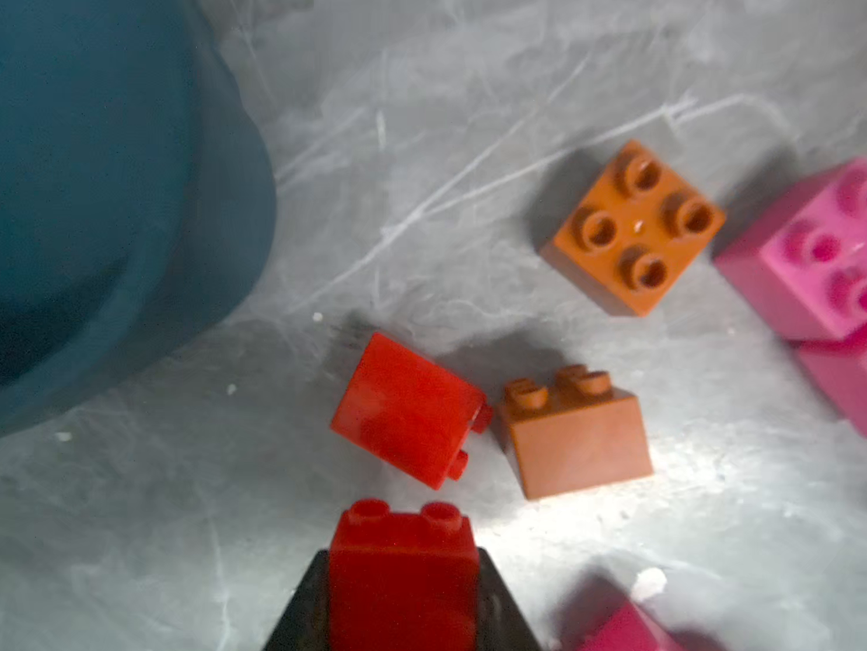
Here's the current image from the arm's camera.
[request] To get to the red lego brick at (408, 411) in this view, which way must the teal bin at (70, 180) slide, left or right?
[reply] right
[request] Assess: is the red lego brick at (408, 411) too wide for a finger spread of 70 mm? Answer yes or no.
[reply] no
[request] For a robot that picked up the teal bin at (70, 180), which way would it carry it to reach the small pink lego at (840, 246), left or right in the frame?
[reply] right
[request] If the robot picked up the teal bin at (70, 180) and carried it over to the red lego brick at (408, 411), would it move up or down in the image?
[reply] down
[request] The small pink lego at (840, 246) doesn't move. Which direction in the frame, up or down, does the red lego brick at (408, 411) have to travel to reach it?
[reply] up
